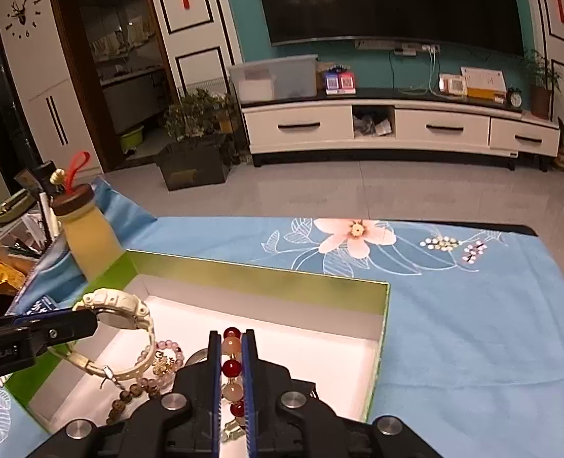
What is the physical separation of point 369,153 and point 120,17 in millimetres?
3614

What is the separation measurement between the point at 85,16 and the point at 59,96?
1.697 m

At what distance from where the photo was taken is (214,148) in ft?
5.411

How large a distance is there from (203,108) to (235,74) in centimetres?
32.1

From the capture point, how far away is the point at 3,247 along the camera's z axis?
375 millimetres

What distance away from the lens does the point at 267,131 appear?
5.610ft

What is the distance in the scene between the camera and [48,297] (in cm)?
32.4

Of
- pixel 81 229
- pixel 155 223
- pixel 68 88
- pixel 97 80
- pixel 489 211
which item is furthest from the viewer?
pixel 97 80

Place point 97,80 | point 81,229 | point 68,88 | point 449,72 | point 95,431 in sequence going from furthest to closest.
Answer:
point 97,80 → point 68,88 → point 449,72 → point 81,229 → point 95,431

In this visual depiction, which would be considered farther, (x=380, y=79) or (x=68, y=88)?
(x=68, y=88)

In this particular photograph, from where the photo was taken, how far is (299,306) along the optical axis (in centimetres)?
27.2

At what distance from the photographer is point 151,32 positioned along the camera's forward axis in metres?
3.070

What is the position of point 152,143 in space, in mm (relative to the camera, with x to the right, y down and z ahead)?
(-1264, -887, 2868)

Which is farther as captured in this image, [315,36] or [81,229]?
[315,36]

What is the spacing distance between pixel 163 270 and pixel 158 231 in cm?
19.0

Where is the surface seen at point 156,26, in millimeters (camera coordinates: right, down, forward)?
(-769, -1398, 1657)

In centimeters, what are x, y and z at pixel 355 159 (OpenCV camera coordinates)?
(44.0, -41.0, 178.6)

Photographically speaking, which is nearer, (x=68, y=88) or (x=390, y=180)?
(x=390, y=180)

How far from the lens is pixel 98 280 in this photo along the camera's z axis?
276mm

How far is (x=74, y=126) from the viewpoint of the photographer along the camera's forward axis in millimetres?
2153

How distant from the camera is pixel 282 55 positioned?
1.735 m

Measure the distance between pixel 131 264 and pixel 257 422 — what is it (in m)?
0.300

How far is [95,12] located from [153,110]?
1708 mm
